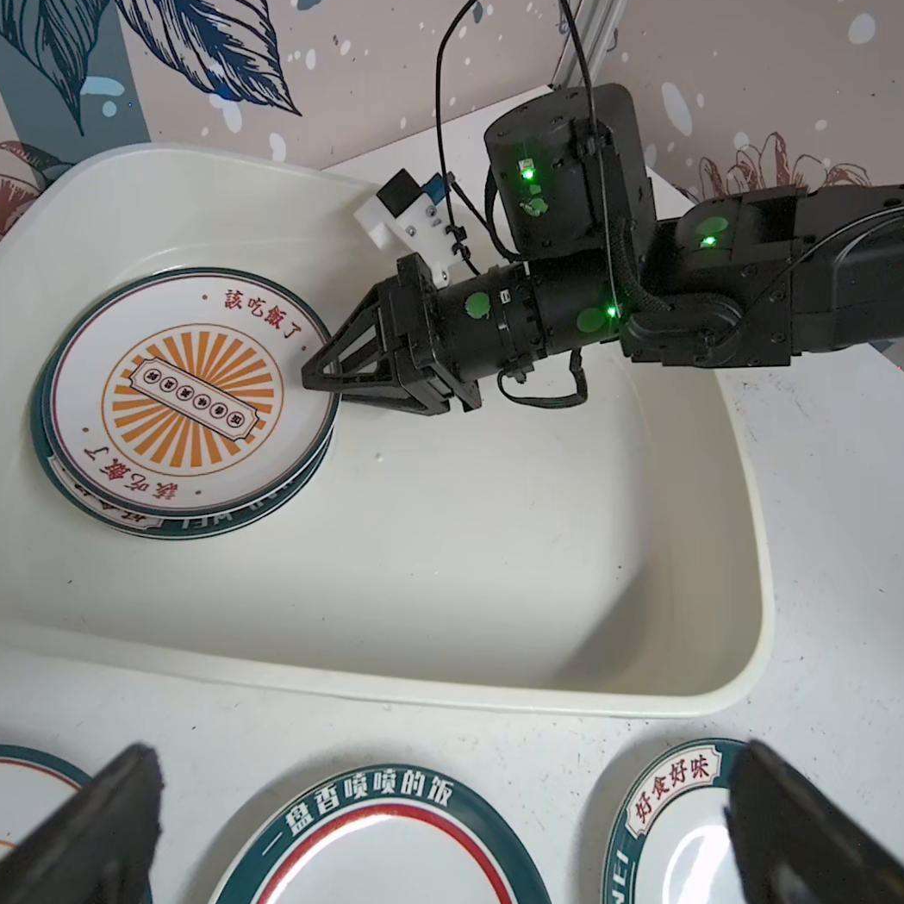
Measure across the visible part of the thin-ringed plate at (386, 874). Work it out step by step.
Actual size ≈ 15.1 cm
Edges: (233, 865), (533, 865)
Size in pixels = 533 - 233 = 300 px
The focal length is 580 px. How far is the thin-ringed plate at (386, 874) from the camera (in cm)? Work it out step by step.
Depth = focal length * actual size / size in pixels = 580 * 15.1 / 300 = 29.2 cm
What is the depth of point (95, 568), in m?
0.341
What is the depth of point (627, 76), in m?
0.749
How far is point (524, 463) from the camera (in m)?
0.445
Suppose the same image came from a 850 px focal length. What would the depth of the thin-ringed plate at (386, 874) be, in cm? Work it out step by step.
Depth = focal length * actual size / size in pixels = 850 * 15.1 / 300 = 42.8 cm
